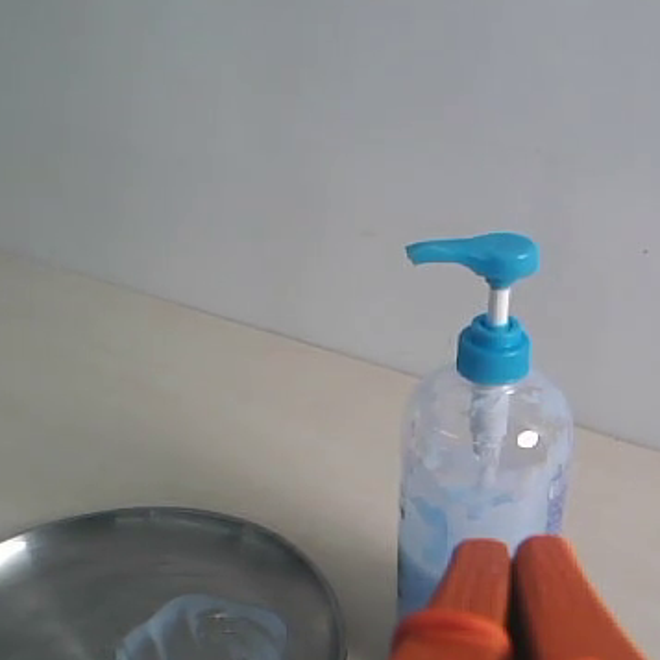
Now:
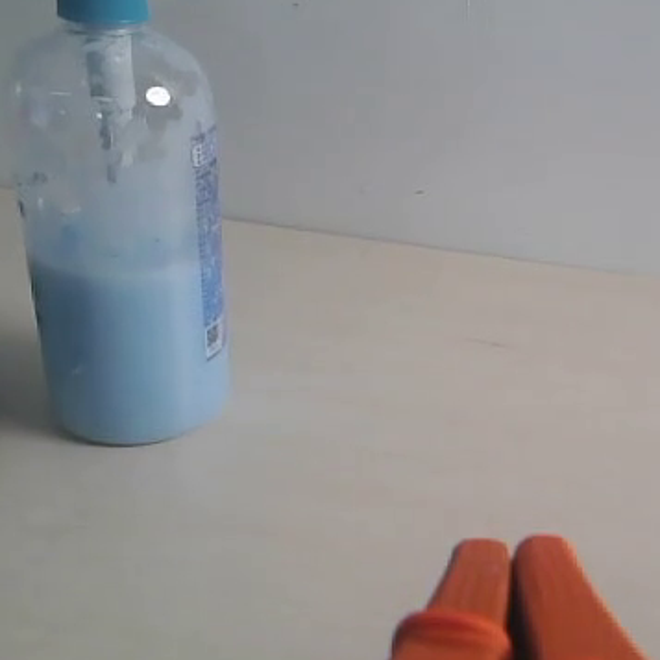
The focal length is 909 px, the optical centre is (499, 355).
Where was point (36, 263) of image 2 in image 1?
[404, 553]
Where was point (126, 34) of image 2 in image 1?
[508, 390]
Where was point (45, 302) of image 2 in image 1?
[407, 584]
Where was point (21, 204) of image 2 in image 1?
[403, 509]
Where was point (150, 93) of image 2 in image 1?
[521, 437]
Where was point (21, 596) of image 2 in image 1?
out of view
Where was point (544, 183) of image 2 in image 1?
out of view
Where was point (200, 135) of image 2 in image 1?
[559, 474]
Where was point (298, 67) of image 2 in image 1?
[639, 303]
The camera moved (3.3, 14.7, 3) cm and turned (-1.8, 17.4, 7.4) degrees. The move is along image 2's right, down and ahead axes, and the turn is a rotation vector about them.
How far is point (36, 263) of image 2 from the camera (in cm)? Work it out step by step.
Match in image 1: (404, 553)
Lens distortion: small
With the camera's turn undone = (404, 553) rotated by (1.8, -17.4, -7.4) degrees = (136, 567)
Disparity in y = 567 − 263 = 304 px
Pixels from centre = 567 − 355 = 212 px
Depth = (focal length × move down − pixels from centre × move ahead) ÷ disparity = (909 × 14.7 − 212 × 3) ÷ 304 = (13362.3 − 636) ÷ 304 = 12726.3 ÷ 304 = 41.9 cm
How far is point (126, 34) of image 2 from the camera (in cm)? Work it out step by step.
Match in image 1: (508, 390)
Lens distortion: small
With the camera's turn undone = (508, 390) rotated by (1.8, -17.4, -7.4) degrees = (228, 379)
Disparity in y = 379 − 34 = 345 px
Pixels from centre = 379 − 355 = 24 px
Depth = (focal length × move down − pixels from centre × move ahead) ÷ disparity = (909 × 14.7 − 24 × 3) ÷ 345 = (13362.3 − 72) ÷ 345 = 13290.3 ÷ 345 = 38.5 cm
